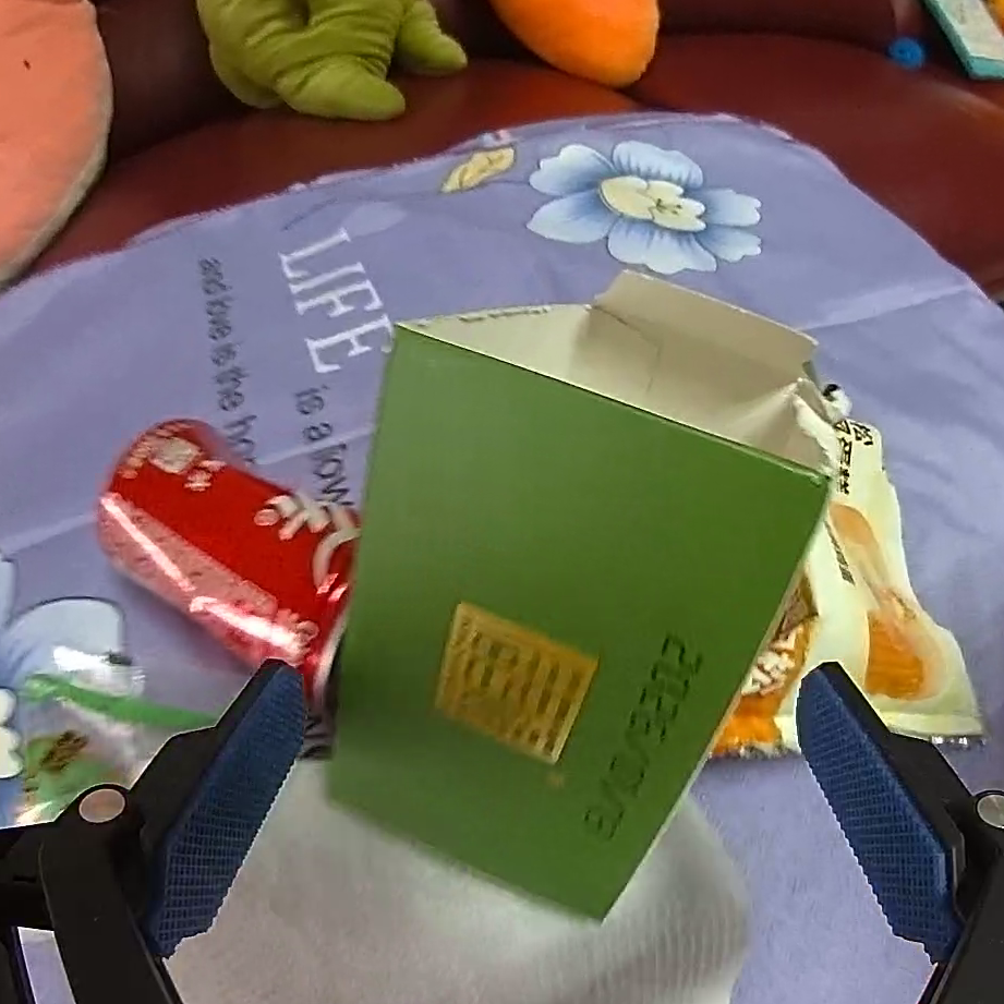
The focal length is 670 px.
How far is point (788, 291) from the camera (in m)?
0.30
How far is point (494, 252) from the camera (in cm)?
31.4
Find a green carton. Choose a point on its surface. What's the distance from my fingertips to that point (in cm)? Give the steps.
Where the fingertips would meet: pixel (543, 666), depth ≈ 13.1 cm
Green carton: pixel (593, 505), depth ≈ 8.6 cm
Forward = object depth - fingertip depth = 8.6 - 13.1 = -4.5 cm
Right of the fingertips ≈ 0.7 cm
Down from the fingertips ≈ -3.3 cm
Total distance = √(forward² + right² + down²) = √((-4.5)² + 0.7² + (-3.3)²) = 5.6 cm
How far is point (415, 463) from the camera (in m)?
0.09
